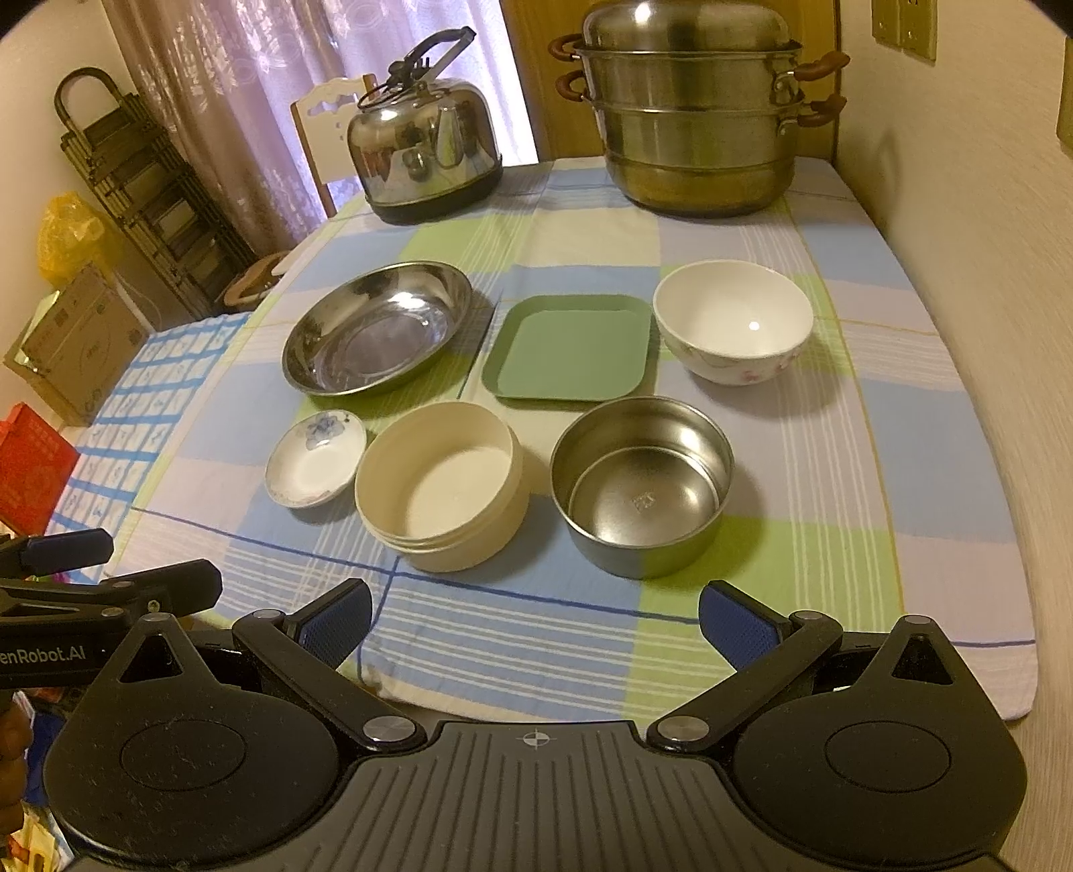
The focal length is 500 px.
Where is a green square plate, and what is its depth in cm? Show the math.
Location: (571, 346)
Edge pixels: (491, 348), (648, 348)
Size in pixels = 648 - 491 = 157 px
Actual size: about 13.8 cm
Distance = focal length * actual size / size in pixels = 500 * 13.8 / 157 = 43.9 cm
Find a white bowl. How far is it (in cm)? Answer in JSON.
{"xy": [736, 322], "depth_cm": 37.3}
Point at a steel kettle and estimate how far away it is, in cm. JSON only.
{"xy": [426, 155], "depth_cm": 58.8}
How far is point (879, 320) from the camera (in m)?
0.38
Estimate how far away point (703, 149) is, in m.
0.45
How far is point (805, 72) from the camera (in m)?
0.33
